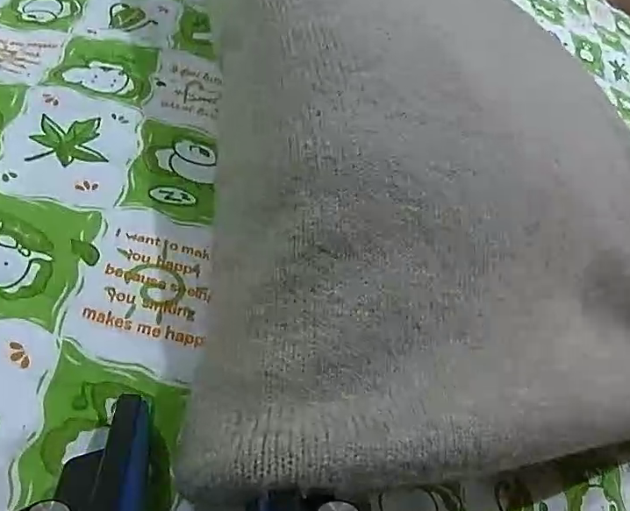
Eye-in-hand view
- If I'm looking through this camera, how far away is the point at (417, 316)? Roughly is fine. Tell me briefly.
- Looks like 109 millimetres.
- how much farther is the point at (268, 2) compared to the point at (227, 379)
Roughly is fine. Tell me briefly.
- Approximately 43 millimetres.
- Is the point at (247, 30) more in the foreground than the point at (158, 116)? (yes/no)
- Yes.
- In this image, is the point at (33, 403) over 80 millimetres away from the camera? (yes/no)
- Yes.
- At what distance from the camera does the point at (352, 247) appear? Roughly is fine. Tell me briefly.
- Estimated at 113 millimetres.
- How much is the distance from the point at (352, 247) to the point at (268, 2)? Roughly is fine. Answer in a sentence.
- I'd say 83 millimetres.
